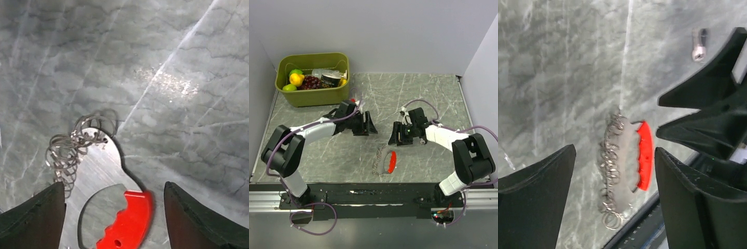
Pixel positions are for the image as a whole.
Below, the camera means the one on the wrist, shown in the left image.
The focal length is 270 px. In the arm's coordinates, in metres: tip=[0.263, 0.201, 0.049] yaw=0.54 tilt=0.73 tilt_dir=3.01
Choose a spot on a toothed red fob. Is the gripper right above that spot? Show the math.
Toothed red fob: pixel (119, 230)
Spot straight below the gripper: (148, 162)
Offset right in the picture ≈ -0.020 m
Offset up in the picture ≈ -0.063 m
Picture right, in the arm's axes = (cos(yaw), sin(yaw)) = (cos(0.54), sin(0.54)) = (0.858, 0.514)
Picture up, in the arm's axes = (-sin(yaw), cos(yaw)) = (-0.514, 0.858)
Move = offset right × picture right + offset up × picture up = -0.020 × (0.858, 0.514) + (-0.063) × (-0.514, 0.858) = (0.015, -0.064) m
Target = tip + move = (0.263, 0.201) + (0.015, -0.064) = (0.278, 0.137) m
Distance to move = √(0.015² + (-0.064)²) = 0.066 m
Lined up (within 0.02 m)? 0.066 ≥ 0.02, so no
